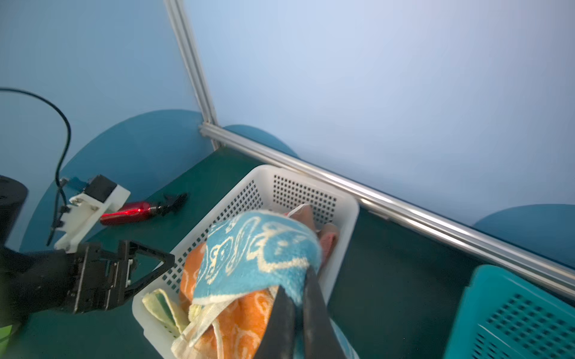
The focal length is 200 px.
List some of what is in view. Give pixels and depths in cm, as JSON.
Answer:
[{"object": "white basket", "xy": [237, 199], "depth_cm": 44.6}, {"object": "teal basket", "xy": [513, 317], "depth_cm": 30.8}, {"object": "blue rabbit towel", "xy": [255, 248], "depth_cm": 10.1}, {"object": "red spray bottle", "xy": [133, 211], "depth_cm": 50.7}]

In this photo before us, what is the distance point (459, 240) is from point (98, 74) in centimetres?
84.4

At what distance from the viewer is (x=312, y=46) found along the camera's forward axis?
39.5 centimetres

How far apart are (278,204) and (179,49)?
1.670 ft

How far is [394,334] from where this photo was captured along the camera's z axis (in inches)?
13.26

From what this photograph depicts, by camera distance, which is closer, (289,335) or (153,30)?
(289,335)

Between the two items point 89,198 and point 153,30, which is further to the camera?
point 153,30

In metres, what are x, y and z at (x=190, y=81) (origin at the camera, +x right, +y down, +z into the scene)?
(-0.313, -0.261, 0.642)

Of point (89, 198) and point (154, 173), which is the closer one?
point (89, 198)

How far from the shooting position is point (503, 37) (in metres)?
0.248

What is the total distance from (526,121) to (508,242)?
22.5cm

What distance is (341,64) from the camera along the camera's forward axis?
0.381 m

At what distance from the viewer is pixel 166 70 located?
1.896ft

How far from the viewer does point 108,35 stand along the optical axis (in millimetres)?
459

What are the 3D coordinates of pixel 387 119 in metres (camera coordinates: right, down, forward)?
(0.190, -0.087, 0.384)

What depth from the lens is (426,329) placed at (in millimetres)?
341

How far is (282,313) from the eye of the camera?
0.068m

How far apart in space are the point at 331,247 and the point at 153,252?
28.4 centimetres
